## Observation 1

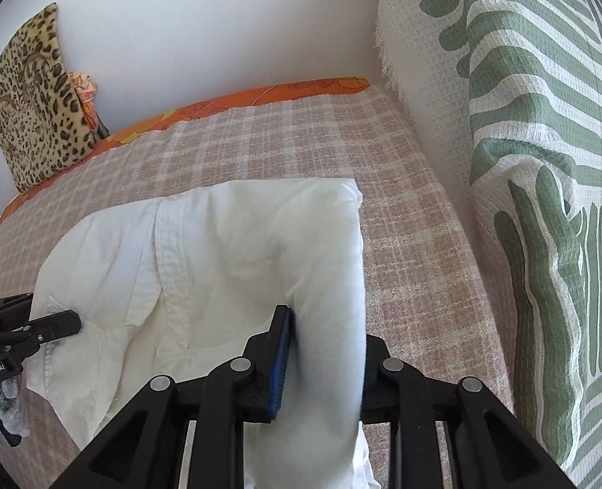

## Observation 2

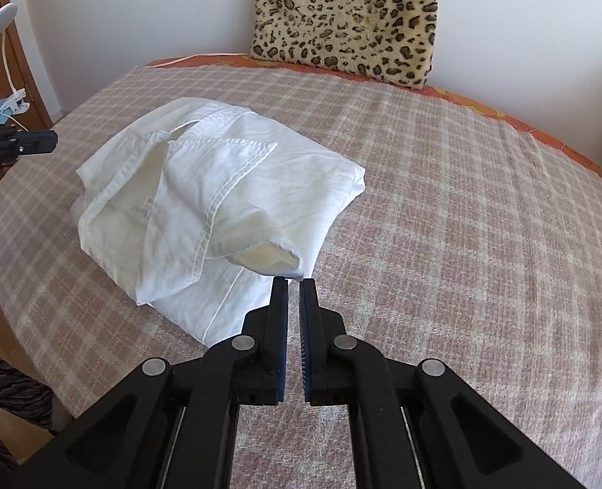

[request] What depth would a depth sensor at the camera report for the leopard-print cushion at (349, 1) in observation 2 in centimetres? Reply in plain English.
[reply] The camera is separated from the leopard-print cushion at (349, 1) in observation 2 by 36.8 centimetres.
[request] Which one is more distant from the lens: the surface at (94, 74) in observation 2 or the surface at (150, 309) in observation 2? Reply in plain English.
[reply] Looking at the surface at (94, 74) in observation 2 and the surface at (150, 309) in observation 2, the one further back is the surface at (94, 74) in observation 2.
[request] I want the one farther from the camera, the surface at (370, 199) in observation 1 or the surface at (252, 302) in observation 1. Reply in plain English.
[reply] Comparing how far the surface at (370, 199) in observation 1 and the surface at (252, 302) in observation 1 are from the camera, the farther is the surface at (370, 199) in observation 1.
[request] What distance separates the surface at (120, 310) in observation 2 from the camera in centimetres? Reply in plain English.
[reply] The camera is separated from the surface at (120, 310) in observation 2 by 19.5 centimetres.
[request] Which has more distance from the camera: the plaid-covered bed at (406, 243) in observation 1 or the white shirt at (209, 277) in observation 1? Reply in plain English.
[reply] Comparing the white shirt at (209, 277) in observation 1 with the plaid-covered bed at (406, 243) in observation 1, the object at greater depth is the plaid-covered bed.
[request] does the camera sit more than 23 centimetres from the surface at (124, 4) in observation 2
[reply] Yes.
